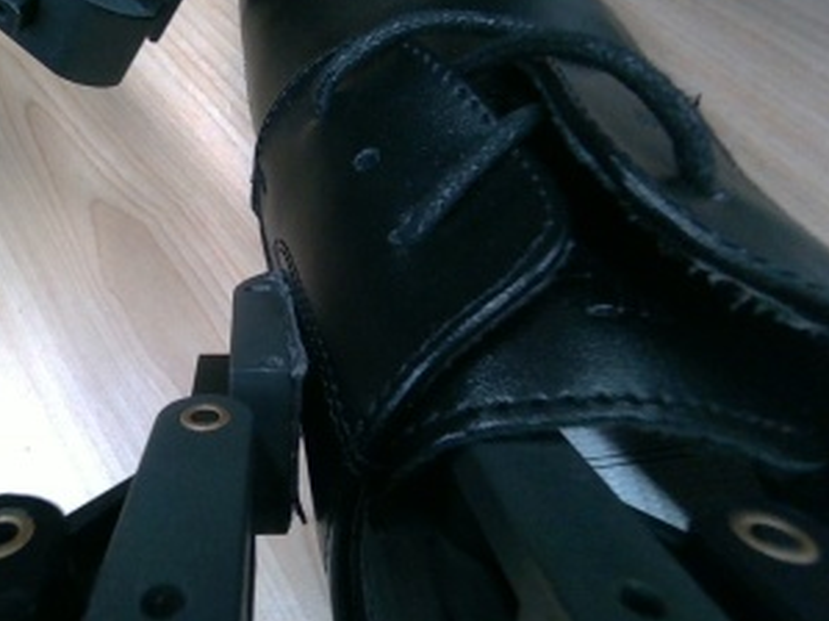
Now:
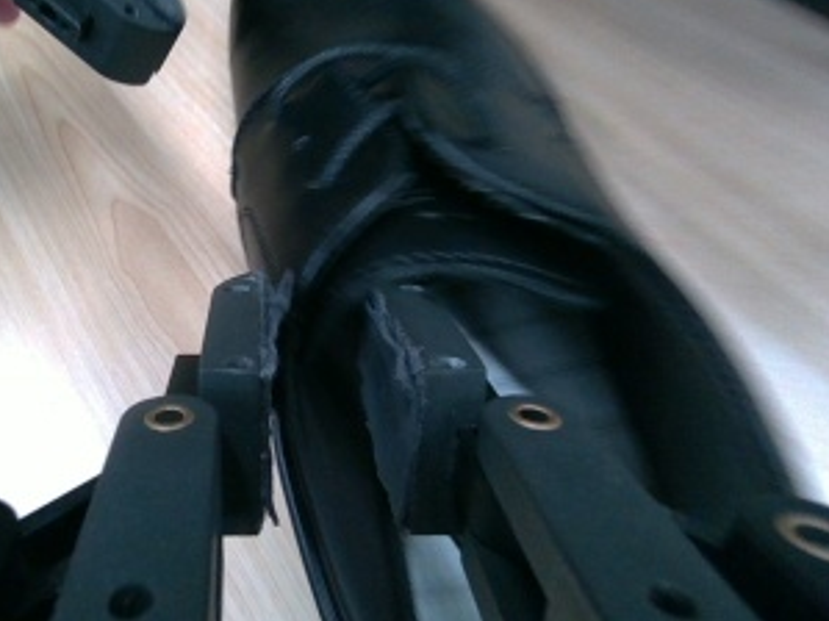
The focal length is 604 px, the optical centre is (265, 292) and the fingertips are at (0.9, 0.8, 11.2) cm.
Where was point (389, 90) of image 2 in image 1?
[505, 87]
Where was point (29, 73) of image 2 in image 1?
out of view
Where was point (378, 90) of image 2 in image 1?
[488, 85]
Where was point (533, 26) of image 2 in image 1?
out of view
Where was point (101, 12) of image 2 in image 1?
out of view
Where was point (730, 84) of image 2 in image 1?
out of view
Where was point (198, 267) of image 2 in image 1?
[196, 286]
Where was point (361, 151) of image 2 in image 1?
[475, 188]
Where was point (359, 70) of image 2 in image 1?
[454, 52]
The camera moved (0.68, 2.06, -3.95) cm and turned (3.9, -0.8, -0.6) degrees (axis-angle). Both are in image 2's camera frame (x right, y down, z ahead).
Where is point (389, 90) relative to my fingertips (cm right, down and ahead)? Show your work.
Same point in image 1: (505, 87)
Lens distortion: small
Corrected for the turn = (505, 87) rotated by (-3.9, 0.8, 0.6) degrees = (512, 133)
Parallax in x = 512 - 389 = 123 px
Pixels from centre = 512 - 265 = 247 px
Depth = (focal length · move right - pixels from centre · move ahead) / parallax = (604 · 0.68 - 247 · (-3.95)) / 123 = (410.72 - (-975.65)) / 123 = 1386.37 / 123 = 11.3 cm
Right of the camera = (x - centre x) · depth / focal length = (389 - 265) · 11.3 / 604 = 2.3 cm
Down from the camera = (y - centre y) · depth / focal length = (90 - 292) · 11.3 / 604 = -3.8 cm
Offset = (right, down, depth) - fingertips = (2.3, -3.8, 11.3) - (0.9, 0.8, 11.2) = (1.4, -4.6, 0.1) cm
If I closed now, would that point be between the fingertips? no
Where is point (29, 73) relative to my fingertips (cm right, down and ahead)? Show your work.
Same point in image 1: out of view, so can't triangulate
Estimated depth ≈ 30.3 cm
Right of the camera ≈ -12.0 cm
Down from the camera ≈ -11.1 cm
Offset = (right, down, depth) - fingertips = (-12.0, -11.1, 30.3) - (0.9, 0.8, 11.2) = (-12.9, -11.9, 19.1) cm
If I closed now, would that point be between the fingertips? no
